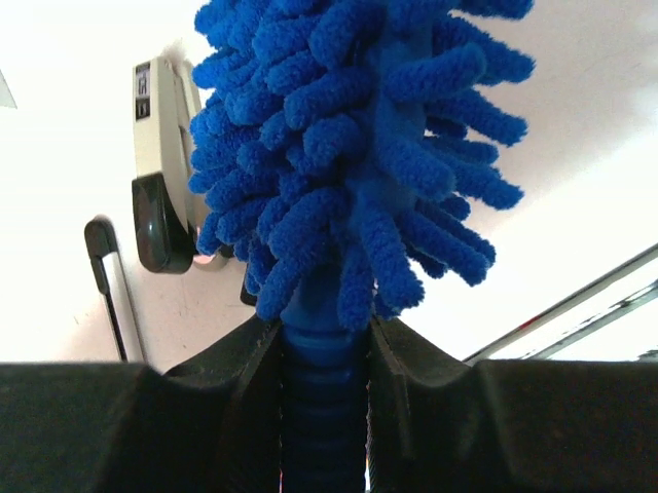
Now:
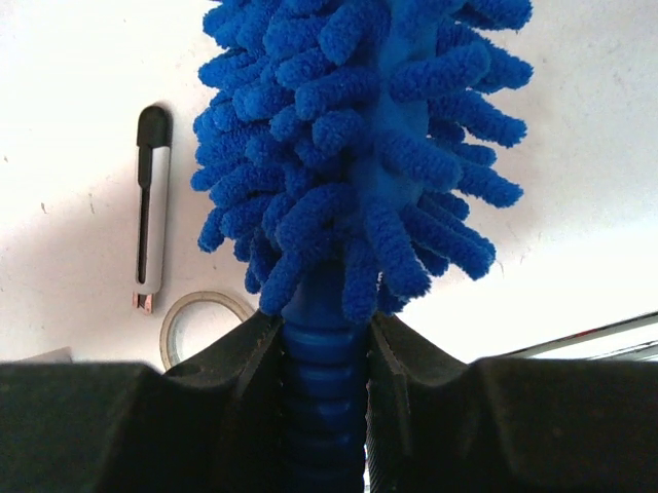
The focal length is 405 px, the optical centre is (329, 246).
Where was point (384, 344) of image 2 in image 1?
on the gripper
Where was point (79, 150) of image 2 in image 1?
[51, 273]
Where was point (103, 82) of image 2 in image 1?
[51, 210]
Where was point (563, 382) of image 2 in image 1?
on the gripper
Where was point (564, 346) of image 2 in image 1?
[507, 343]
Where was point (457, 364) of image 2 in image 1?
on the gripper
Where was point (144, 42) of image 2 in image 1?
[71, 166]
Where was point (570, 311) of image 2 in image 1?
[500, 308]
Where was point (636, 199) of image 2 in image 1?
[525, 183]
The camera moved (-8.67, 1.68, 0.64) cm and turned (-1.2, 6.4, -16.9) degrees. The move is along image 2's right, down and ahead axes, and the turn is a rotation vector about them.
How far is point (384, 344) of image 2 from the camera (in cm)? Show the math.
Match in image 1: it moves with the camera, so can't triangulate
Estimated depth ≈ 9.2 cm
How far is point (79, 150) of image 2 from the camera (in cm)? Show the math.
Match in image 1: (51, 273)
Lens distortion: small
Without the rotation = (51, 273) rotated by (1.2, -6.4, 16.9) degrees = (-15, 170)
Parallax in x = -15 − 79 = -94 px
Pixels from centre = -15 − 329 = -344 px
Depth = (focal length × move right − pixels from centre × move ahead) / parallax = (405 × (-8.67) − (-344) × 0.64) / (-94) = (-3511.35 − (-220.16)) / (-94) = -3291.19 / (-94) = 35.0 cm
